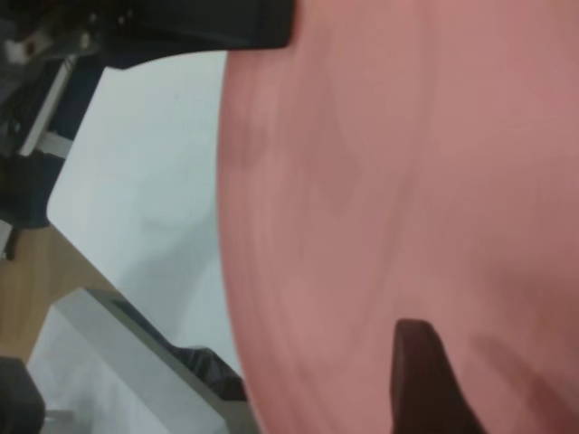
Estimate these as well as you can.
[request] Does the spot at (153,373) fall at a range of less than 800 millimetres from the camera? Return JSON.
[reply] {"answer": false}
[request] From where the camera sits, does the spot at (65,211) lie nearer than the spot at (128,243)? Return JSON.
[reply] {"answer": false}
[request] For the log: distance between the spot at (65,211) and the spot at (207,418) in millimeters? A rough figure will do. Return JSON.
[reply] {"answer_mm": 627}
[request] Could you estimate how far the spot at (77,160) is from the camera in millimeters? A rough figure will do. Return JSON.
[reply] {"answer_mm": 790}
